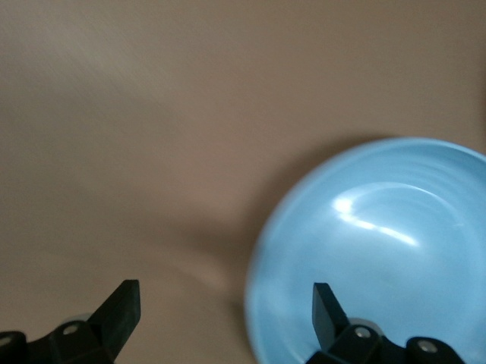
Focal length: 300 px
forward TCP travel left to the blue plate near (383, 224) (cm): 3.7
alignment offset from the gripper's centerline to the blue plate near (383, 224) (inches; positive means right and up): (+4.1, +1.3)
